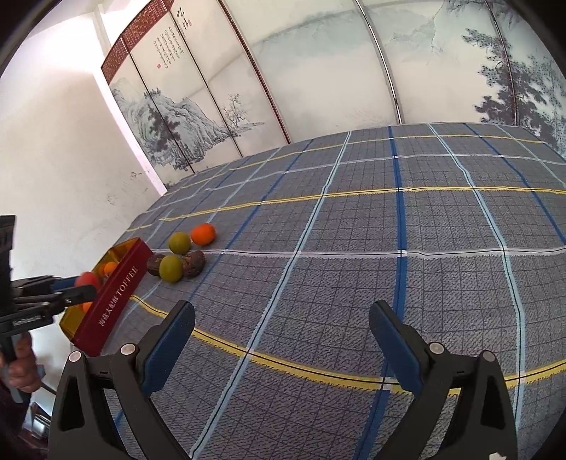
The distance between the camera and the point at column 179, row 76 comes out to 97.6 cm.
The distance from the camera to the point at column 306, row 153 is 46.1 cm.
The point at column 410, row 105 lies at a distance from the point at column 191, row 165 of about 149.6 cm.
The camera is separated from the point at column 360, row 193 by 26.2 cm.
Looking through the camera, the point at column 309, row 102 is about 74.4 cm away.
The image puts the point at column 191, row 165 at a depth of 150.8 cm.
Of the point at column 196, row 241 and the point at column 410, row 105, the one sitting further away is the point at column 410, row 105.
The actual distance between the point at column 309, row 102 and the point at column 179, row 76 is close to 93.2 cm.
